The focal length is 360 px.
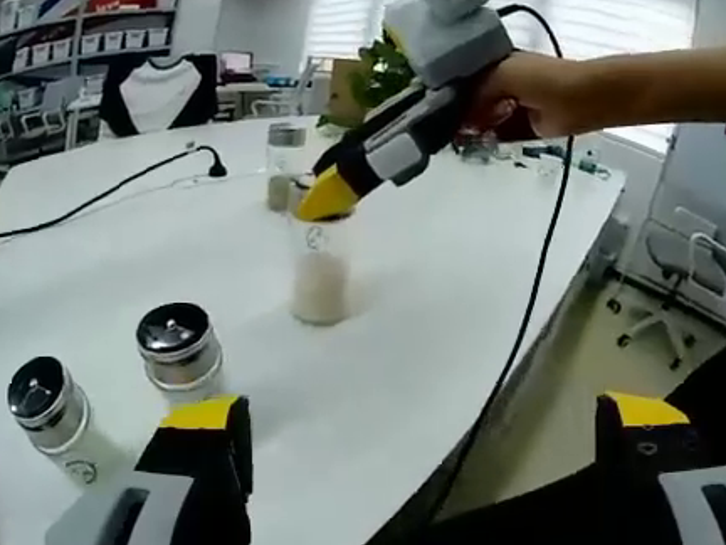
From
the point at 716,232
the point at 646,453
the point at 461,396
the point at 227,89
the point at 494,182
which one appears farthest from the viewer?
the point at 227,89

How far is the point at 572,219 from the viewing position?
64.2 cm

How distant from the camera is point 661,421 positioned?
0.240ft

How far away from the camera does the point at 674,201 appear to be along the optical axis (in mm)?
1396

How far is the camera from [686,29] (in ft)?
3.584

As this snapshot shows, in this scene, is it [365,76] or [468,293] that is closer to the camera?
[468,293]

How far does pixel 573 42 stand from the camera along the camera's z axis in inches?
68.01

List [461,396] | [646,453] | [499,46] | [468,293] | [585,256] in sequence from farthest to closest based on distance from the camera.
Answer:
[585,256]
[468,293]
[461,396]
[499,46]
[646,453]

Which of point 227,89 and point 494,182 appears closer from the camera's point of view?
point 494,182

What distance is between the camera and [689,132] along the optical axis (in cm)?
120.0

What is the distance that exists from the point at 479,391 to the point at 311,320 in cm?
15.2

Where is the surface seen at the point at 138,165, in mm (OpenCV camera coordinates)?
(-510, -217, 645)

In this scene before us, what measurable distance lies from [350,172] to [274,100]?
3.116m

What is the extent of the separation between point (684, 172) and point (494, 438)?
1770mm

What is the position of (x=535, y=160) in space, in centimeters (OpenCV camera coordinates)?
(65.0, -42.7, 118.6)

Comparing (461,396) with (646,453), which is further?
(461,396)

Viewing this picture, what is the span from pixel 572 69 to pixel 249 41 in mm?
5704

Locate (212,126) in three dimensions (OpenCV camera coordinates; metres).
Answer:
(-0.524, -0.466, 1.042)

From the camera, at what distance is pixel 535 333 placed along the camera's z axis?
1.045 ft

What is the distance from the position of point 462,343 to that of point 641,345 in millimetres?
1749

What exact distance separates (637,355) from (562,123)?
175.6cm

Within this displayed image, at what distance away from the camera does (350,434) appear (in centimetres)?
21.9

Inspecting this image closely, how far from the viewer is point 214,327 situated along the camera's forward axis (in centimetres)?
29.1
